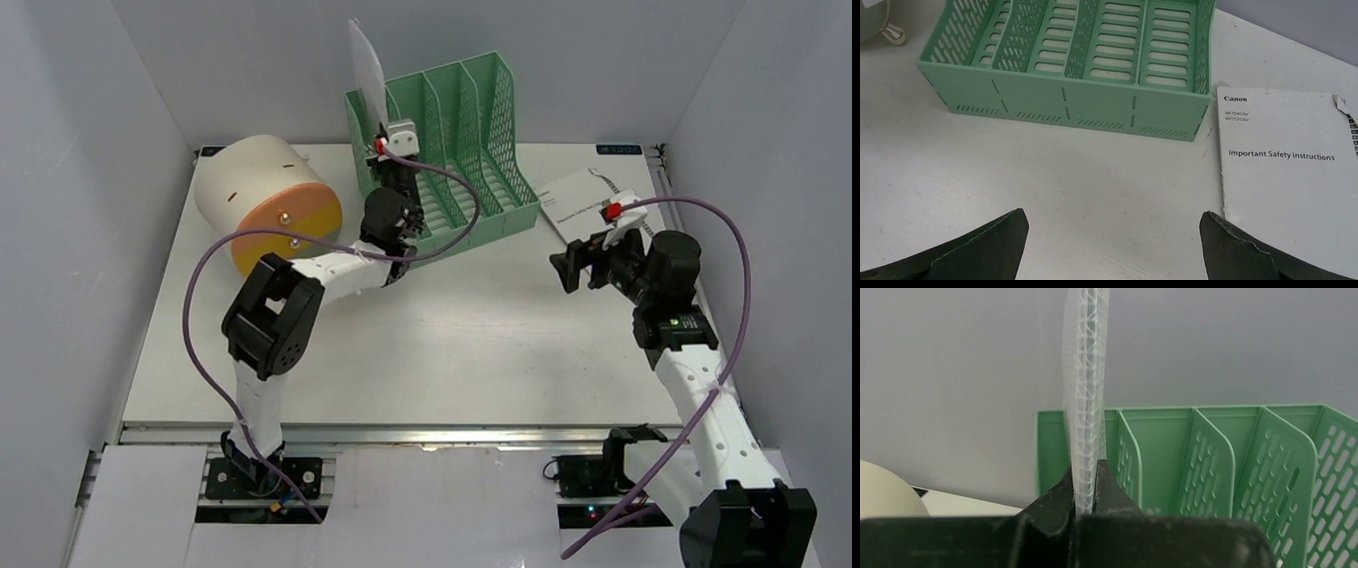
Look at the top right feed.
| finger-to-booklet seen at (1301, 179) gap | 32.2 cm |
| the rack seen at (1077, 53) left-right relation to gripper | left |
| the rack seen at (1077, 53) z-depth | 42.9 cm |
